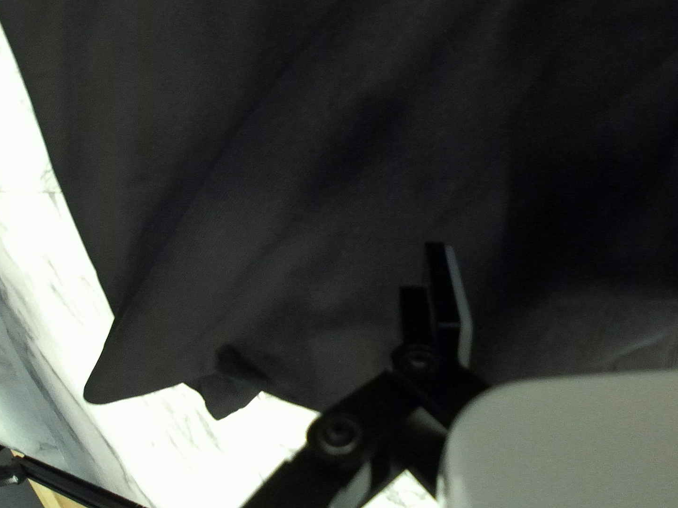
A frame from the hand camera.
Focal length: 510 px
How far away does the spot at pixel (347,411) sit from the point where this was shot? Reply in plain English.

Its depth is about 96mm.

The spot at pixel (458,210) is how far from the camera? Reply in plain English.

187mm from the camera.

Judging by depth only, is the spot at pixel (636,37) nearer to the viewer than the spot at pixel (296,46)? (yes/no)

Yes

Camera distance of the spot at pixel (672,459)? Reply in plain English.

The spot at pixel (672,459) sits about 61mm away.

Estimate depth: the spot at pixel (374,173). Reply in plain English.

It's about 198mm away.

